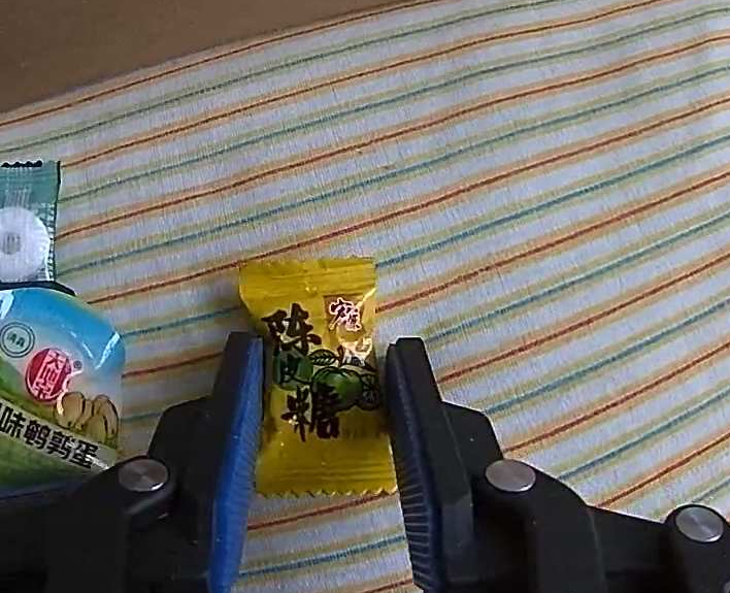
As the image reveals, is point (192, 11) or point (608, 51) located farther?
point (608, 51)

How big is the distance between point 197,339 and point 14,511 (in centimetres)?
6.5

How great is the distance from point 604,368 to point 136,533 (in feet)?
0.324

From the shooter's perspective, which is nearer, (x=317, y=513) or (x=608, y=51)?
(x=317, y=513)

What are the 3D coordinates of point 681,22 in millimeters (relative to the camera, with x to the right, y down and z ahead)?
(91, -73, 151)

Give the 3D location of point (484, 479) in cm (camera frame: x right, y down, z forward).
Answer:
(1.7, 2.6, 8.5)

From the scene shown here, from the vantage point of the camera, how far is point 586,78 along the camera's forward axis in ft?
0.486

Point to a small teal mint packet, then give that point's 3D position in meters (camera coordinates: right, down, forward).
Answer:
(9, 227), at (-0.084, -0.014, 0.134)

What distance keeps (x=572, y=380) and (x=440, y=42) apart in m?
0.089

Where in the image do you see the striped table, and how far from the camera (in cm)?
[673, 265], 13.5 cm

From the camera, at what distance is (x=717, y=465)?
12.4 cm

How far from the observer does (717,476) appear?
123 mm

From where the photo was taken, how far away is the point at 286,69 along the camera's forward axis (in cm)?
15.0

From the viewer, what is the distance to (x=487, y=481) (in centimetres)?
8.5

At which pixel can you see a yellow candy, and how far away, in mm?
(319, 377), 122 mm

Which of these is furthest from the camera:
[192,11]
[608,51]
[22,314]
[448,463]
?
[608,51]

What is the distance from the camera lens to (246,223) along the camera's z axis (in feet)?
0.460

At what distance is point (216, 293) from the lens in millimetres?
136

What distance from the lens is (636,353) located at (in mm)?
131

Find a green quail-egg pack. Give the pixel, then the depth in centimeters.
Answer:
(23,389), 10.7 centimeters

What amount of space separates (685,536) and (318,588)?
0.246 ft
